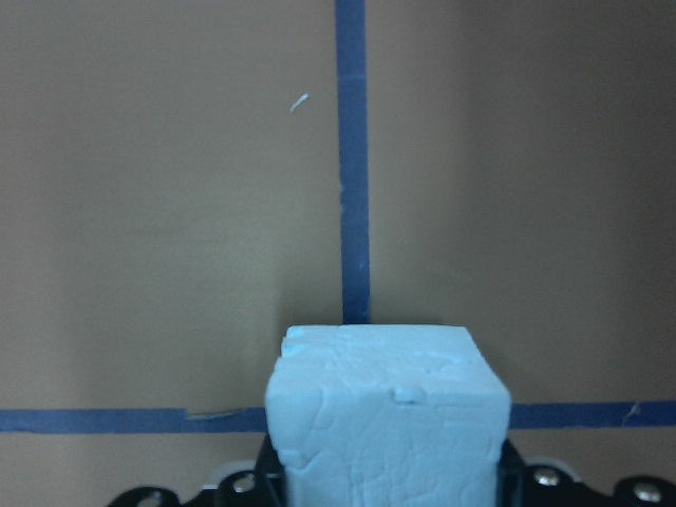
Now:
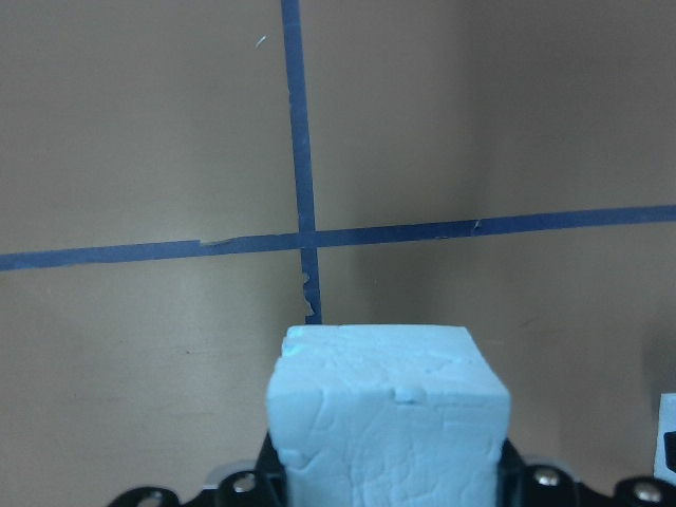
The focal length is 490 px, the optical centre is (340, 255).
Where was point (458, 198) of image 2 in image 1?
[607, 366]
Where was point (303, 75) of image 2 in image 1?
[367, 161]
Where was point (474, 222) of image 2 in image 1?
[629, 405]
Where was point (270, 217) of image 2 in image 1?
hidden
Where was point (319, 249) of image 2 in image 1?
hidden
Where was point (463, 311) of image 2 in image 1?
out of view
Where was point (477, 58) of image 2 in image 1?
[659, 146]
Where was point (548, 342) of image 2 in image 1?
out of view
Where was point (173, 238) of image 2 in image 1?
[146, 402]
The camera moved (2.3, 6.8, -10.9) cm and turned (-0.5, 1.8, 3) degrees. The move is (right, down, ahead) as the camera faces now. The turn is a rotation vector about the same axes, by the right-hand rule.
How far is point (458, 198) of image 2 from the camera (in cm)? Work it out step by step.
Same point in image 1: (607, 366)
Lens distortion: small
Without the rotation = (607, 366) rotated by (0.5, -1.8, -3) degrees = (592, 346)
Disparity in y = 346 − 198 = 148 px
Pixels from centre = 346 − 255 = 91 px
Depth = (focal length × move down − pixels from centre × move ahead) ÷ disparity = (490 × 6.8 − 91 × (-10.9)) ÷ 148 = (3332 − (-991.9)) ÷ 148 = 4323.9 ÷ 148 = 29.2 cm
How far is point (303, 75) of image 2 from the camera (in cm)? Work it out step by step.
Same point in image 1: (367, 161)
Lens distortion: small
Without the rotation = (367, 161) rotated by (0.5, -1.8, -3) degrees = (347, 156)
Disparity in y = 156 − 75 = 81 px
Pixels from centre = 156 − 255 = -99 px
Depth = (focal length × move down − pixels from centre × move ahead) ÷ disparity = (490 × 6.8 − (-99) × (-10.9)) ÷ 81 = (3332 − 1079.1) ÷ 81 = 2252.9 ÷ 81 = 27.8 cm
